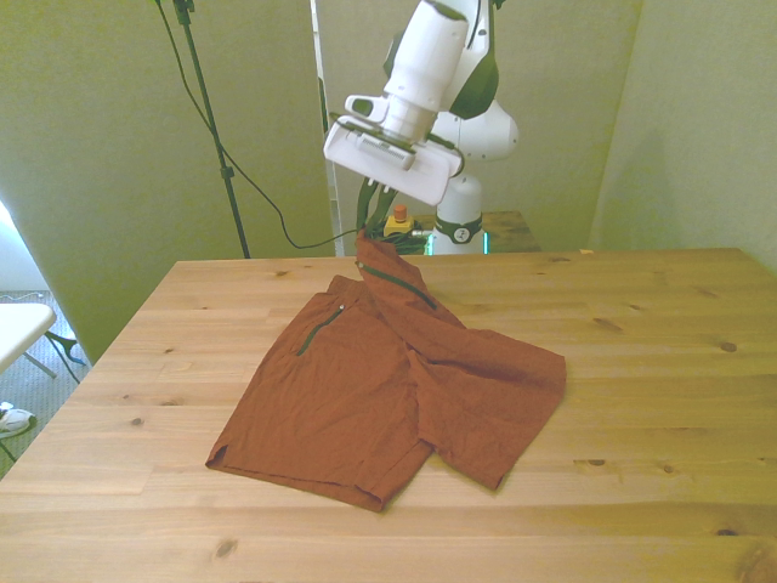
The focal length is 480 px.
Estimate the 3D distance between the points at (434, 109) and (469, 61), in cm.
11.4
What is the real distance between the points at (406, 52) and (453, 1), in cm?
26.2
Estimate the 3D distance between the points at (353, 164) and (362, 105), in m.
0.089
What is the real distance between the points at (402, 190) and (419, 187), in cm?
2.7
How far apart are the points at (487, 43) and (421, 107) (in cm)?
21.3
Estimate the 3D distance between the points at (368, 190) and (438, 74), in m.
0.198
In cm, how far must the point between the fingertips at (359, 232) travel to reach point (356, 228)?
1.5
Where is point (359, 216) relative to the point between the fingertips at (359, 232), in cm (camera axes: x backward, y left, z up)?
2.2, -0.1, 2.3
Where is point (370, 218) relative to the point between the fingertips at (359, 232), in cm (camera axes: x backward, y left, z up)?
2.6, -1.9, 2.0
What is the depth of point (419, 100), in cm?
66.5
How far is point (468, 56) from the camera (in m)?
0.730
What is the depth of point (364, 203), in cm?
76.4
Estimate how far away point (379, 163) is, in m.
0.729
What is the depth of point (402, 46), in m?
0.651
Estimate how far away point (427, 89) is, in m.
0.661
